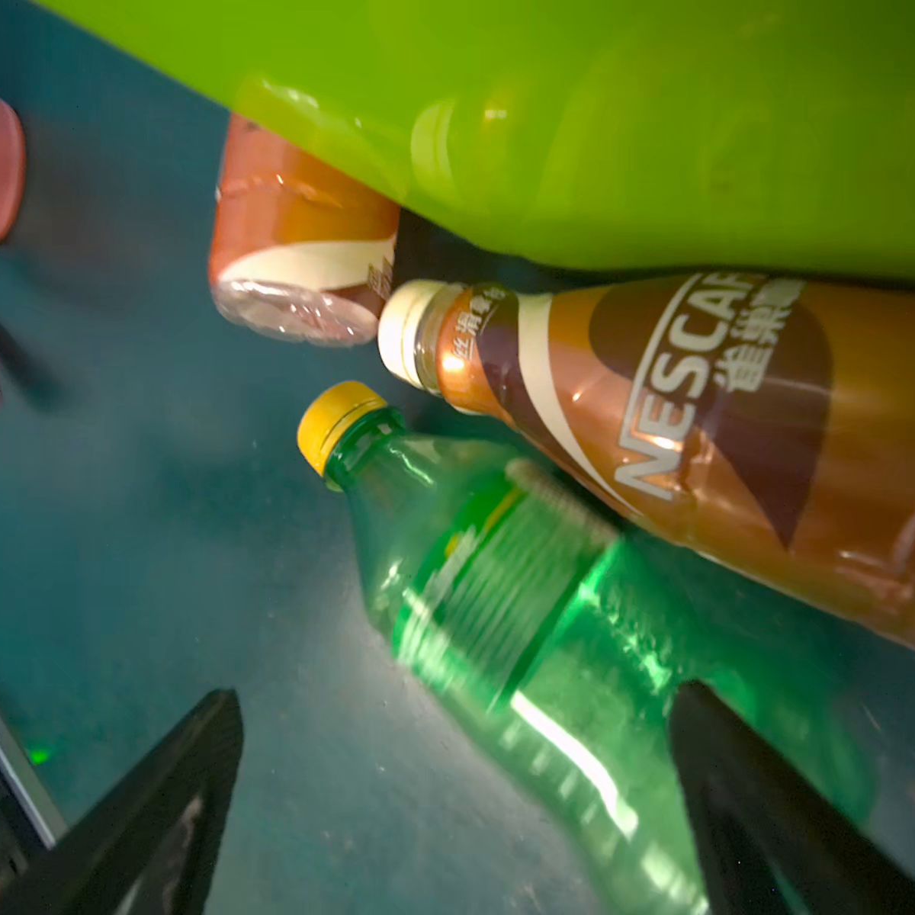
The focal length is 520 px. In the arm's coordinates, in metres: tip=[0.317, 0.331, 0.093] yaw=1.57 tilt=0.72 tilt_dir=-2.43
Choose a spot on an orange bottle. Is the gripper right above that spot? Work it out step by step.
Orange bottle: pixel (912, 455)
Going straight down, the gripper lands at: (480, 676)
Gap right in the image ≈ 0.071 m
Gap up in the image ≈ 0.043 m
Image right, in the arm's axes = (cos(yaw), sin(yaw)) = (cos(1.57), sin(1.57)) = (0.001, 1.000)
Image up, in the arm's axes = (-sin(yaw), cos(yaw)) = (-1.000, 0.001)
Move = gap right · image right + gap up · image up = 0.071 · (0.001, 1.000) + 0.043 · (-1.000, 0.001) = (-0.043, 0.071) m
Target = tip + move = (0.317, 0.331) + (-0.043, 0.071) = (0.274, 0.402) m
Length of the move = √((-0.043)² + 0.071²) = 0.083 m
Lined up (within 0.02 m)? 0.083 ≥ 0.02, so no
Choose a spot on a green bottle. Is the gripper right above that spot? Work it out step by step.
Green bottle: pixel (521, 605)
Going straight down, the gripper lands at: (480, 676)
Gap right in the image ≈ 0.008 m
Gap up in the image ≈ 0.014 m
Image right, in the arm's axes = (cos(yaw), sin(yaw)) = (cos(1.57), sin(1.57)) = (0.001, 1.000)
Image up, in the arm's axes = (-sin(yaw), cos(yaw)) = (-1.000, 0.001)
Move = gap right · image right + gap up · image up = 0.008 · (0.001, 1.000) + 0.014 · (-1.000, 0.001) = (-0.014, 0.008) m
Target = tip + move = (0.317, 0.331) + (-0.014, 0.008) = (0.303, 0.339) m
Length of the move = √((-0.014)² + 0.008²) = 0.016 m
Lined up (within 0.02 m)? 0.016 < 0.02, so yes
